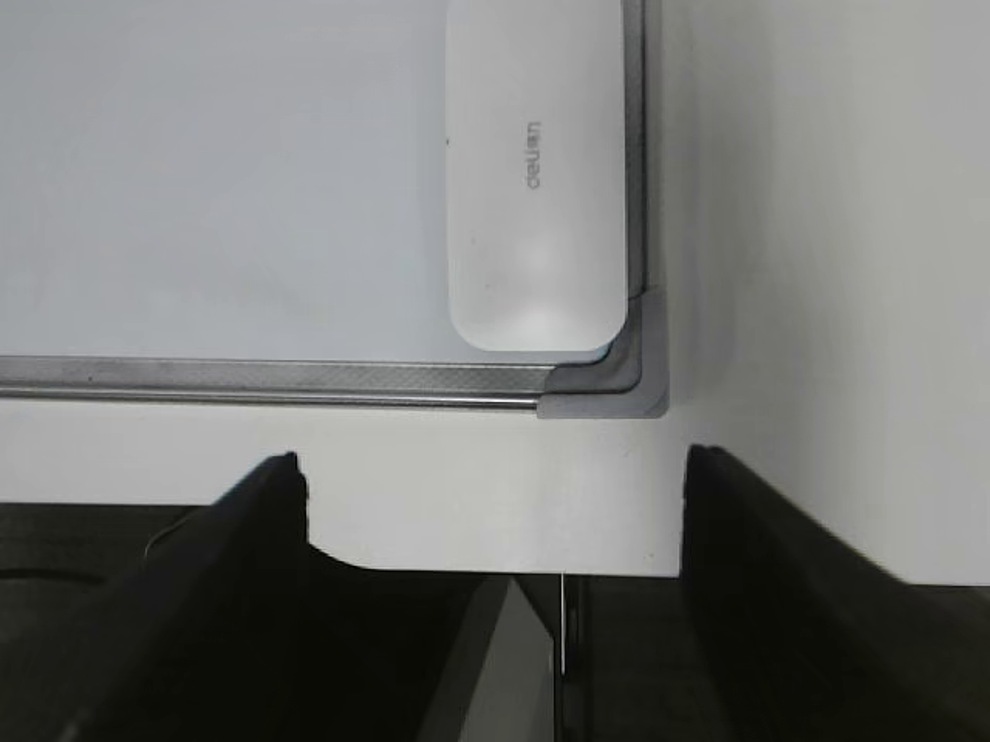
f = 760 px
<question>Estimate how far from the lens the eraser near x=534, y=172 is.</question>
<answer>28.4cm</answer>
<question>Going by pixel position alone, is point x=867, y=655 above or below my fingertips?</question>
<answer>Below</answer>
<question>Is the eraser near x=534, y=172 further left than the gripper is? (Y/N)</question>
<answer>N</answer>
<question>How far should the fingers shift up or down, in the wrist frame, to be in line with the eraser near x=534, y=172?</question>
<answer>Up by 1.4cm</answer>
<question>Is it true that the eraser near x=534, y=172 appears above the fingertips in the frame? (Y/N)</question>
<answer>Y</answer>
